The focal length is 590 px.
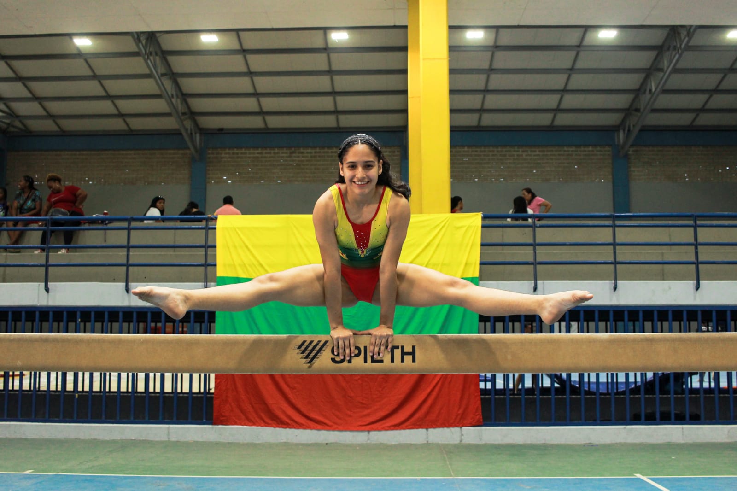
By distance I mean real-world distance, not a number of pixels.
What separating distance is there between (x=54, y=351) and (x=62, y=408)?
5079 millimetres

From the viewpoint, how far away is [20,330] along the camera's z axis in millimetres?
10008

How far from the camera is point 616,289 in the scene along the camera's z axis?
7.34m

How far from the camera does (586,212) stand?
16.0 metres

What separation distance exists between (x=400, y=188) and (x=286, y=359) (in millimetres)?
1047

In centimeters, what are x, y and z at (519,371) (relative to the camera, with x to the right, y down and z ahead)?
(74, 61, 288)

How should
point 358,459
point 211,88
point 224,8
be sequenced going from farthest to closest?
point 211,88 > point 224,8 > point 358,459

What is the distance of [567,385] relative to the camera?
6965 mm

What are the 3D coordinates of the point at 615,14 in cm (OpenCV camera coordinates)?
(372, -349, 889)

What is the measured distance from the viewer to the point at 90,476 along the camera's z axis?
18.7 feet

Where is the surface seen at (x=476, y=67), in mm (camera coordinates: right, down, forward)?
(2559, -4200, 13914)

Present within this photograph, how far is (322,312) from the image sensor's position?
7039 mm

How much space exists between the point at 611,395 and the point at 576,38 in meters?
8.96

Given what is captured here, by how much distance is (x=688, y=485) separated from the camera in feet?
17.7

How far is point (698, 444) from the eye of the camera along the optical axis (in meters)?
7.01

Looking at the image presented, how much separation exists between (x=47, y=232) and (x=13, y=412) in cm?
261

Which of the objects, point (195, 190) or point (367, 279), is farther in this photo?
point (195, 190)

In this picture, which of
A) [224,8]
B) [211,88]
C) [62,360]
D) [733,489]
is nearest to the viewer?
[62,360]

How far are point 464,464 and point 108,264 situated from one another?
5.00 m

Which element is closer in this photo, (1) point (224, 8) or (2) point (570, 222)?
(1) point (224, 8)

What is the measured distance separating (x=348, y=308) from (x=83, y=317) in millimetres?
4678

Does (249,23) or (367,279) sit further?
(249,23)

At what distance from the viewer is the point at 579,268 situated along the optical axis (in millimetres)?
8211
